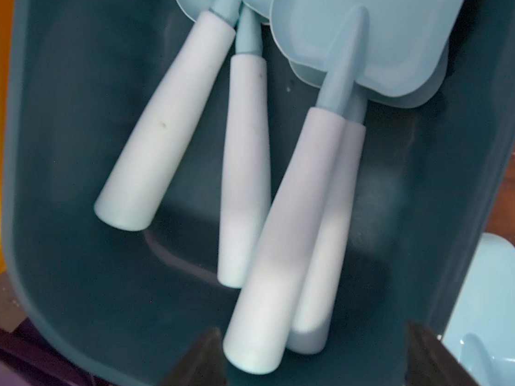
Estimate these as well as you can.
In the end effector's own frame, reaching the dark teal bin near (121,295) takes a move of 9 cm left, 3 cm down and 5 cm forward.
